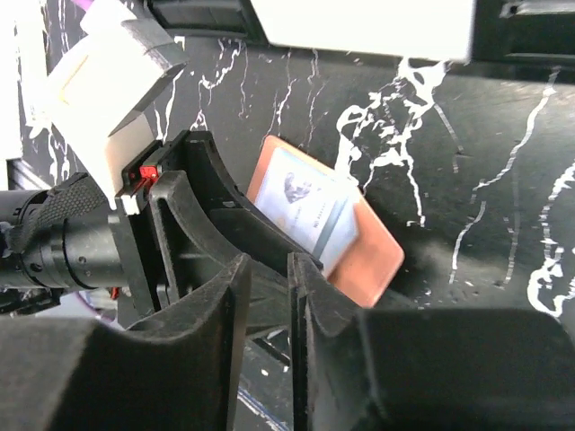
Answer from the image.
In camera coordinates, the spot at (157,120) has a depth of 35.6 cm.
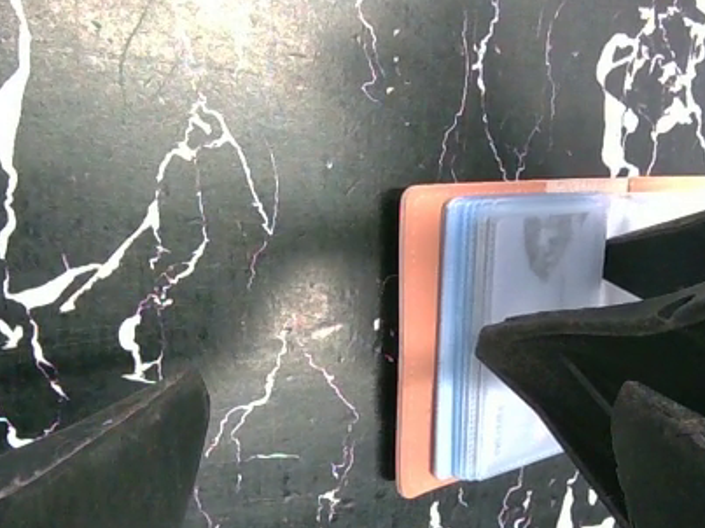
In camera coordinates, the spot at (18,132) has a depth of 17.2 cm.
